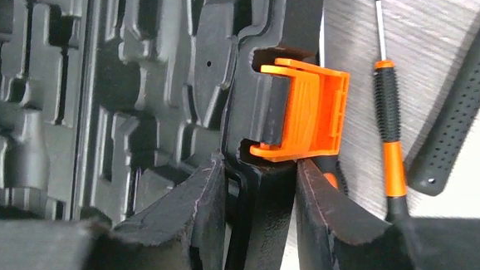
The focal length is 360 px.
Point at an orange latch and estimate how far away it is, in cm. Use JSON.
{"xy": [315, 104], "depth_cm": 13.3}
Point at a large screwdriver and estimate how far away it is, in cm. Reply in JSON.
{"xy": [435, 158], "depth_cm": 19.8}
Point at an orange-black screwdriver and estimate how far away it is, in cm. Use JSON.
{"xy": [384, 72], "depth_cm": 20.4}
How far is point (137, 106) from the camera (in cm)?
19.4
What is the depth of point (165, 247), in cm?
5.5
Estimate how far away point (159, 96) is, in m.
0.184
